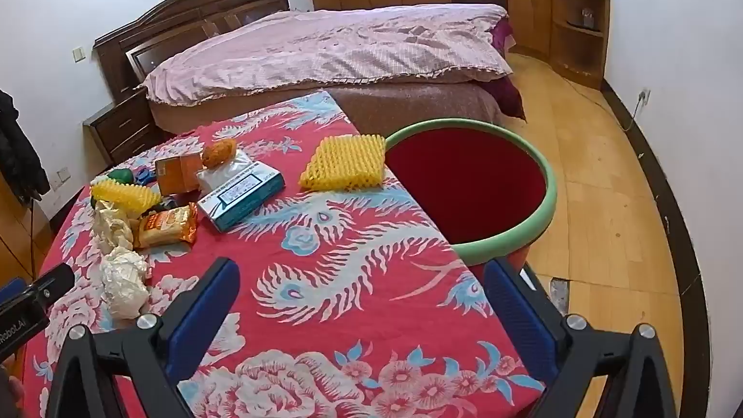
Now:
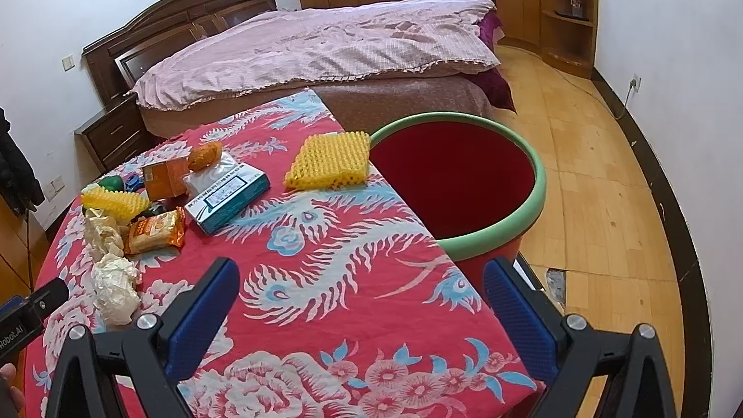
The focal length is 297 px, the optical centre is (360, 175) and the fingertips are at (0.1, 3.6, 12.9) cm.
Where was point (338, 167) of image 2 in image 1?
[354, 170]
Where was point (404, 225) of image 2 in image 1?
[419, 229]
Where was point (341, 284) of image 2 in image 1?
[357, 285]
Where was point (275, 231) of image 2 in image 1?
[289, 230]
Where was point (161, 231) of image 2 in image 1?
[173, 226]
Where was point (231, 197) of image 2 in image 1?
[246, 195]
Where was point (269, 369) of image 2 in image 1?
[282, 367]
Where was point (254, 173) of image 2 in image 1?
[269, 172]
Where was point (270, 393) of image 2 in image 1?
[282, 391]
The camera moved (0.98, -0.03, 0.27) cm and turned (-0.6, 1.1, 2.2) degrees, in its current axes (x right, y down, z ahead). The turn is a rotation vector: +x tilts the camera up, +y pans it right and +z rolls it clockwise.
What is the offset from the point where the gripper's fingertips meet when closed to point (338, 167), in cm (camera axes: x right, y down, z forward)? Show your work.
In image 1: (354, 170)
Lens distortion: small
Corrected for the turn = (354, 170) rotated by (0.6, -1.1, -2.2) degrees = (348, 167)
Disparity in x = 348 - 338 = 10 px
Pixels from centre = 348 - 360 = -12 px
Depth = (focal length * move right - pixels from centre * move ahead) / disparity = (297 * 0.98 - (-12) * 0.27) / 10 = (291.06 - (-3.24)) / 10 = 294.3 / 10 = 29.4 cm
Right of the camera = (x - centre x) * depth / focal length = (338 - 360) * 29.4 / 297 = -2.2 cm
Down from the camera = (y - centre y) * depth / focal length = (167 - 175) * 29.4 / 297 = -0.8 cm
From the fingertips = (right, down, depth) - fingertips = (-2.2, -0.8, 29.4) - (0.1, 3.6, 12.9) = (-2.3, -4.4, 16.5) cm
Would the fingertips close on that exact spot? no
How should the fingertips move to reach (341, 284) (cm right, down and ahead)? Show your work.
In image 1: (357, 285)
Lens distortion: too large to triangulate
Depth ~ 20.2 cm
Right of the camera ~ -1.3 cm
Down from the camera ~ 7.9 cm
From the fingertips = (right, down, depth) - fingertips = (-1.3, 7.9, 20.2) - (0.1, 3.6, 12.9) = (-1.4, 4.3, 7.3) cm
Would the fingertips close on that exact spot? no
